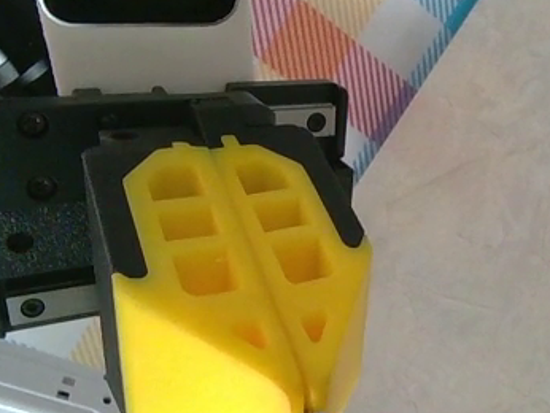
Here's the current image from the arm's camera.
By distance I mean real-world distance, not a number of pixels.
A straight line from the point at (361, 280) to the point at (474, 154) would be 47.7 centimeters long.
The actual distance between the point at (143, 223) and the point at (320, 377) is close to 4.4 centimeters.
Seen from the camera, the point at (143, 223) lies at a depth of 11.9 centimeters.
